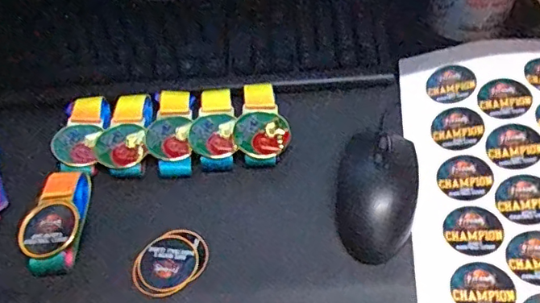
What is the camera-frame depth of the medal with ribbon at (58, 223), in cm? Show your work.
Opposite edges: (64, 171), (37, 275)
Real span across the view: about 8.5 cm
Apparent span = sqrt((64 - 37)^2 + (275 - 171)^2) = 107 px
Focal length: about 530 px
Depth = focal length * real span / apparent span = 530 * 8.5 / 107 = 42.1 cm
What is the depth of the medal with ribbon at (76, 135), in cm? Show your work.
Opposite edges: (89, 97), (69, 171)
Real span across the view: about 6.7 cm
Apparent span = sqrt((89 - 69)^2 + (171 - 97)^2) = 77 px
Depth = focal length * real span / apparent span = 530 * 6.7 / 77 = 46.1 cm
